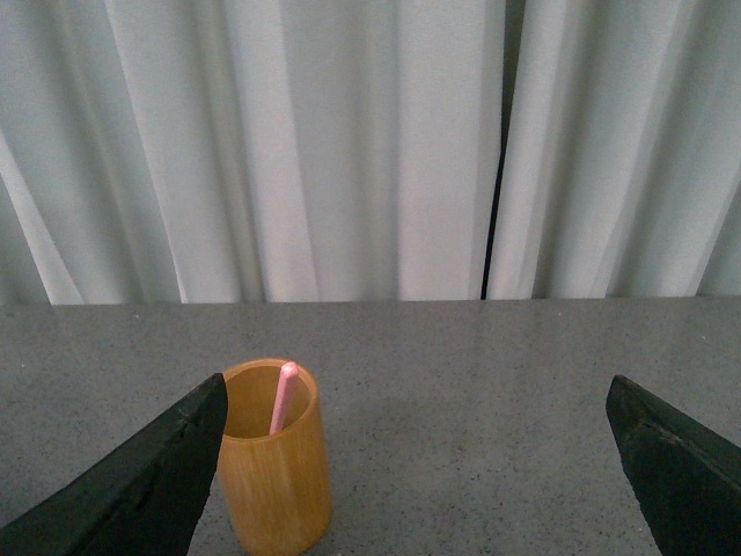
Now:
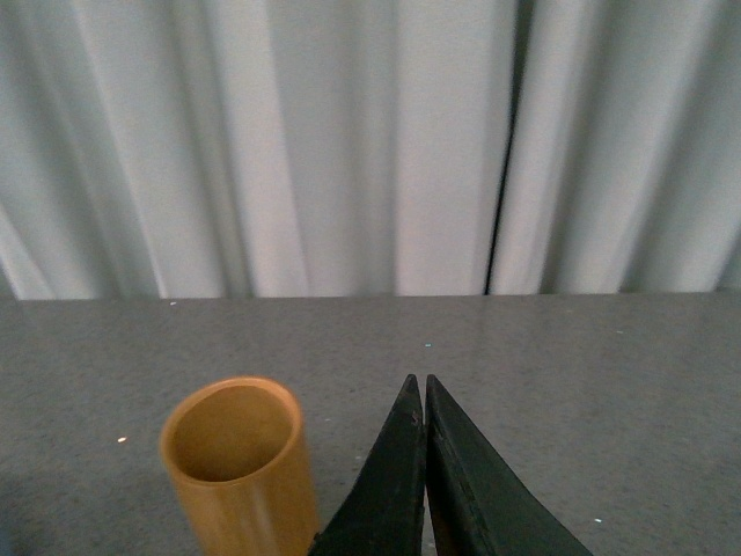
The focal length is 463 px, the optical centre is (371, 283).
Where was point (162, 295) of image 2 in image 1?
[183, 301]
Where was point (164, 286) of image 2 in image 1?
[185, 292]
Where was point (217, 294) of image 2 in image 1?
[233, 299]
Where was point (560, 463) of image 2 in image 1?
[548, 445]
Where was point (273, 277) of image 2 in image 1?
[285, 282]
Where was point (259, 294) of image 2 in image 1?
[272, 300]
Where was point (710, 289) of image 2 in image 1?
[691, 293]
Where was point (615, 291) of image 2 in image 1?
[603, 296]
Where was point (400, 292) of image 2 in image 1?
[402, 297]
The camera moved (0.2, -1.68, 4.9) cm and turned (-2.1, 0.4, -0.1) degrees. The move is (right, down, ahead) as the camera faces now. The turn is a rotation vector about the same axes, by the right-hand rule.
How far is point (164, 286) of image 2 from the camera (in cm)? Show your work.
Match in image 1: (185, 292)
Lens distortion: small
With the camera's turn undone = (185, 292) rotated by (2.1, -0.4, 0.1) degrees = (181, 275)
Shift in x = 181 − 164 = 17 px
Pixels from centre = 181 − 371 = -190 px
Depth = (focal length × move right − pixels from centre × move ahead) / shift = (463 × 0.2 − (-190) × 4.9) / 17 = (92.6 − (-931)) / 17 = 1023.6 / 17 = 60.2 cm
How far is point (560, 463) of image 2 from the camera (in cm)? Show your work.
Match in image 1: (548, 445)
Lens distortion: small
With the camera's turn undone = (548, 445) rotated by (2.1, -0.4, 0.1) degrees = (542, 426)
Shift in y = 426 − 463 = -37 px
Pixels from centre = 426 − 283 = 143 px
Depth = (focal length × move down − pixels from centre × move ahead) / shift = (463 × (-1.68) − 143 × 4.9) / (-37) = (-777.84 − 700.7) / (-37) = -1478.54 / (-37) = 40.0 cm
